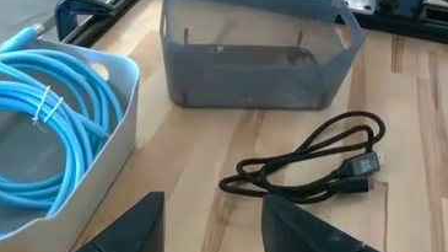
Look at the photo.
How far apart are the jaw tips and the white bin near [93, 167]? Answer in centimetres. Write numbers in words. -> Twenty centimetres.
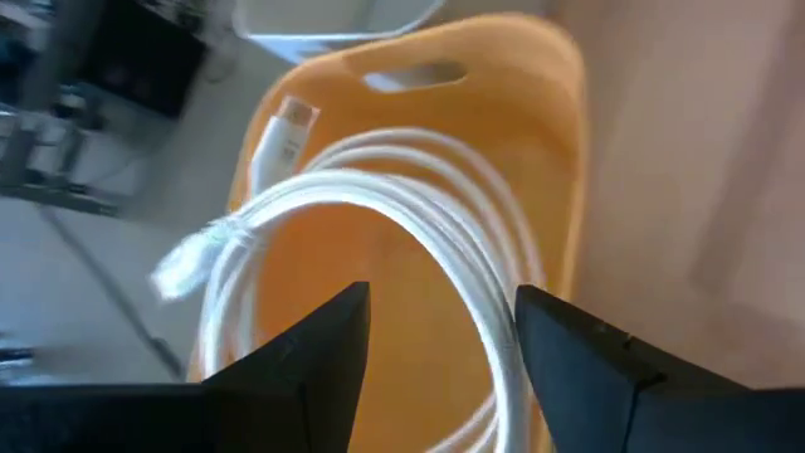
How far apart are the jaw tips and the orange bin near [554, 151]? Answer in centimetres. Write numbers in words. -> Ten centimetres.
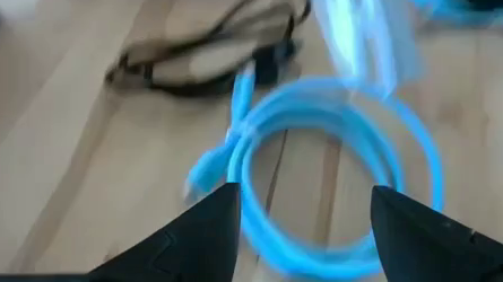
How far apart are the jaw tips and the blue coil near [332, 178]? Answer in centimetres. Write numbers in words. -> Seventeen centimetres.
